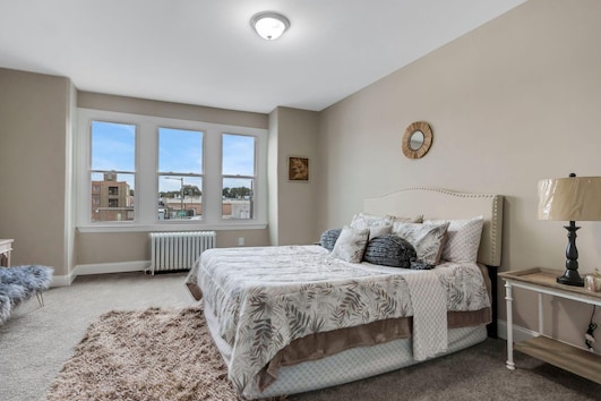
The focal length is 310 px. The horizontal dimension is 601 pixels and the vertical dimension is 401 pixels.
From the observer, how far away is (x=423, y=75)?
3358 millimetres

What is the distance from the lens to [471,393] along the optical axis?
6.13ft

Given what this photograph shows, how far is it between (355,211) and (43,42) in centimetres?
401

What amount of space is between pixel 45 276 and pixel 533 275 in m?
4.07

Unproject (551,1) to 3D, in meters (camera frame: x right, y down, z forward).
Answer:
(1.84, -1.46, 2.38)

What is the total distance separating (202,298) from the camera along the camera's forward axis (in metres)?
2.97

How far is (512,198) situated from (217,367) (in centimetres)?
259

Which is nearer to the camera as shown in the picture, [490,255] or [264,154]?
[490,255]

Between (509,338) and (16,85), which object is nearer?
(509,338)

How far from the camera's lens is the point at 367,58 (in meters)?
3.38

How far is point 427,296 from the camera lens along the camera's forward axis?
7.01ft

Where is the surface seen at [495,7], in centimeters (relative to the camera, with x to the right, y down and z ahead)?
(155, -155, 257)

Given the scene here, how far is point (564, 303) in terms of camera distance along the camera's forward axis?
2.30 m

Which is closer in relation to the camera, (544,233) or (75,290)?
(544,233)

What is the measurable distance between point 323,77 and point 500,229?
8.39 feet

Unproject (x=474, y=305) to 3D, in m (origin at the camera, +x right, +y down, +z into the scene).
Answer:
(1.29, 0.78, 2.38)

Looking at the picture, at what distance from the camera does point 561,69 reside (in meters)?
2.34

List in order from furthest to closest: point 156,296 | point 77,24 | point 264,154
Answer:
point 264,154 → point 156,296 → point 77,24

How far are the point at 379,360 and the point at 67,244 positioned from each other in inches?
156

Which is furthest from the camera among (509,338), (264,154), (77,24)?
(264,154)

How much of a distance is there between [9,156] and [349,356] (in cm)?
439

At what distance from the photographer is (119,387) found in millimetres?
1726

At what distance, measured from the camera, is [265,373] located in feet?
5.34
